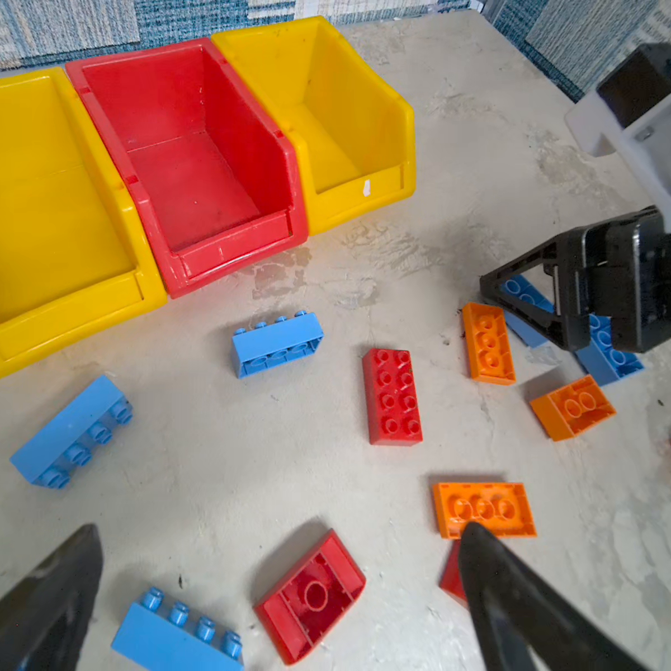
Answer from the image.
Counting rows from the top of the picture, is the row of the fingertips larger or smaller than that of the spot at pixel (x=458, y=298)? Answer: Larger.
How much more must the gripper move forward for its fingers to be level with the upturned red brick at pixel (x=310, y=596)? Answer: 6.2 cm.
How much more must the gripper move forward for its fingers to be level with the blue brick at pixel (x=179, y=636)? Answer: 3.9 cm.
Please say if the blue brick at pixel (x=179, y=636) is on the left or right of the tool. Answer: Left.
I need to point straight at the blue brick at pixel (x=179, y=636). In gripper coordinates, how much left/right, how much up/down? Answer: Left 5.1 cm, down 12.6 cm.
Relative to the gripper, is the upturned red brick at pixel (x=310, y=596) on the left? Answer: No.
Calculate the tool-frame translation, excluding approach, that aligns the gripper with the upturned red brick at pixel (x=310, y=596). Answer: Right 1.6 cm, down 13.6 cm.
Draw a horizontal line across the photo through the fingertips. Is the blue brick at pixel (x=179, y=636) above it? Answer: No.
